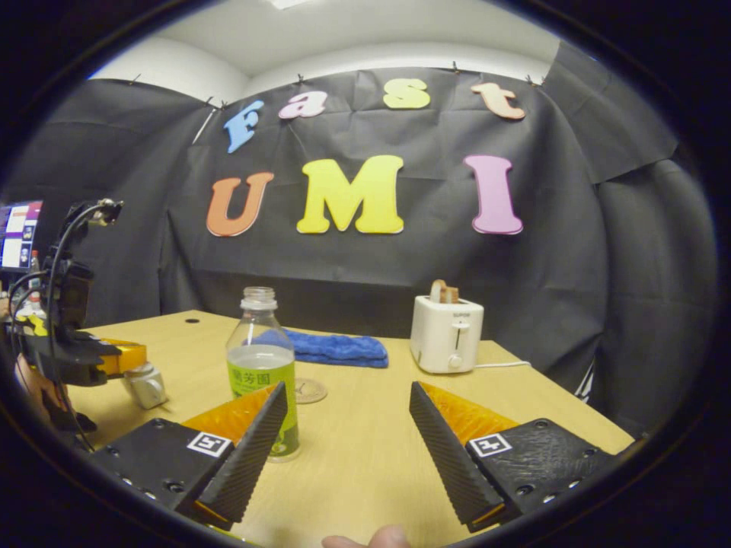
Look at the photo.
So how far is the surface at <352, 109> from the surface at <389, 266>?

83.1 centimetres or so.

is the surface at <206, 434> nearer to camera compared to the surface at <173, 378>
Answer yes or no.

Yes

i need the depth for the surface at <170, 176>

The camera is 101.0 centimetres from the surface at <170, 176>.

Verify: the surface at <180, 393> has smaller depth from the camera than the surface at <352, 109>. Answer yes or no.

Yes

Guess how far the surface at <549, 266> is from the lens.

It's about 59.5 centimetres away.

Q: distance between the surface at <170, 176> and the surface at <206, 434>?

Around 166.0 centimetres, point to point.

